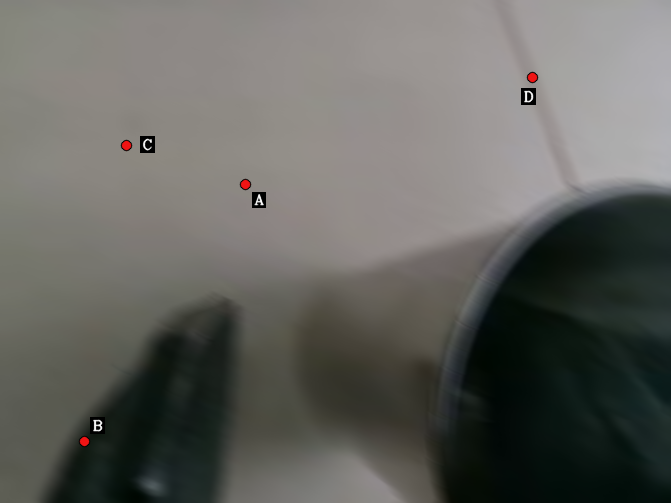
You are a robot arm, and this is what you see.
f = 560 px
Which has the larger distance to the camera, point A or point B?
point A
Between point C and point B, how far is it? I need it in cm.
8 cm
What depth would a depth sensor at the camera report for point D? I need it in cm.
21 cm
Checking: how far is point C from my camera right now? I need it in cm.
13 cm
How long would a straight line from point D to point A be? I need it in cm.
13 cm
